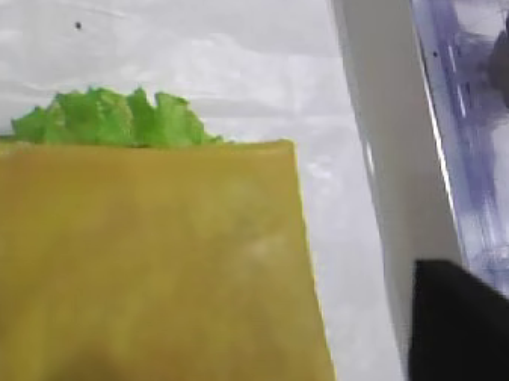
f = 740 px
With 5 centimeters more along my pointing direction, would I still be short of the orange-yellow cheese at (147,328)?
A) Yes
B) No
B
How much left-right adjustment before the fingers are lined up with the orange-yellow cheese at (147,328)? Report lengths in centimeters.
Left: 1.0 centimeters.
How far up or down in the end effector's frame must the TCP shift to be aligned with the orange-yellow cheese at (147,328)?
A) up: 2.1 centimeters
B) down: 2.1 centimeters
B
